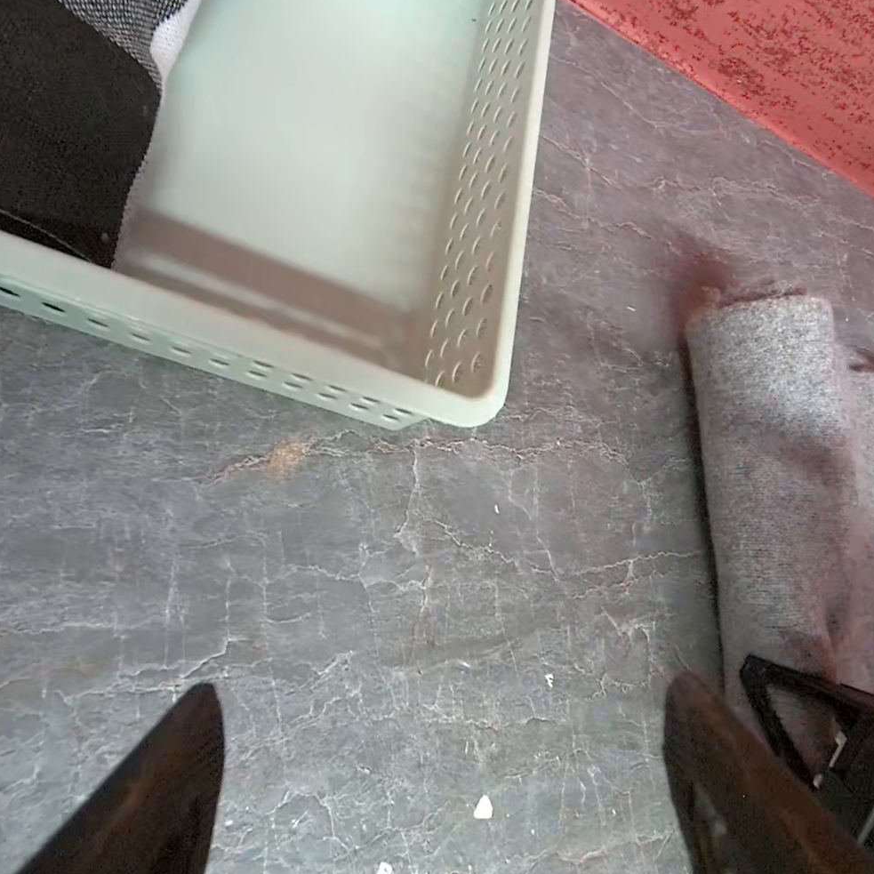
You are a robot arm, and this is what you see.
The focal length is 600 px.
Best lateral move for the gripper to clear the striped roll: right.
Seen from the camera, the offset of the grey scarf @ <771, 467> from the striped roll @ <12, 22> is 326 millimeters right, 157 millimeters down and 150 millimeters forward.
